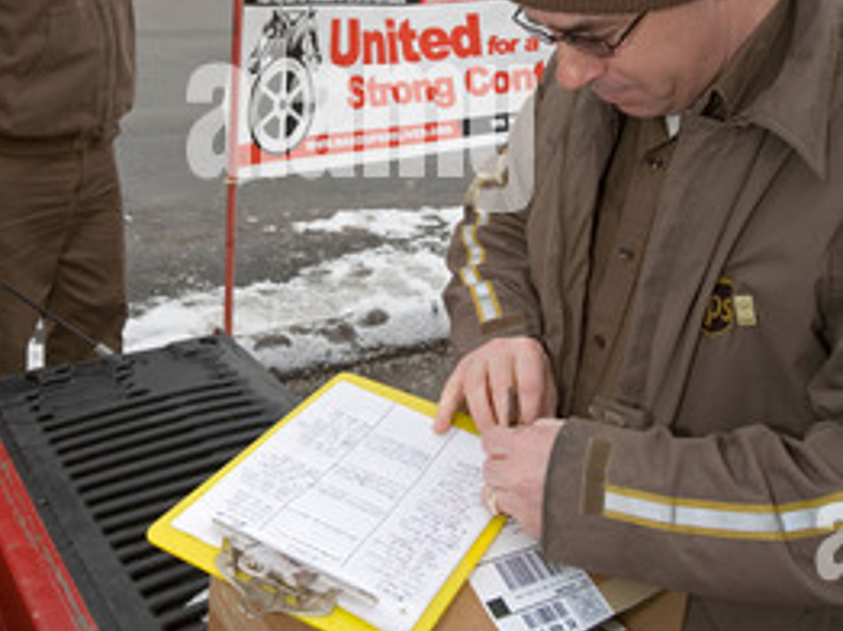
(1) Who's farther from the camera here, the clipboard clip located at (278, 581) or the eyeglasses located at (580, 37)?
A) the clipboard clip B) the eyeglasses
Solution: B) the eyeglasses
(2) Tell me which of the brown trousers located at (37, 255) and the yellow clipboard located at (336, 613) sits nearer to the lens.
A) the brown trousers B) the yellow clipboard
Solution: B) the yellow clipboard
(3) Depth of the surface at (487, 510) from the viewer?
A) 1733 mm B) 987 mm
Solution: B) 987 mm
(4) Please determine how far apart the brown trousers located at (37, 255) and the yellow clipboard located at (336, 613) are.
A) 1028 mm B) 1611 mm C) 656 mm
Solution: B) 1611 mm
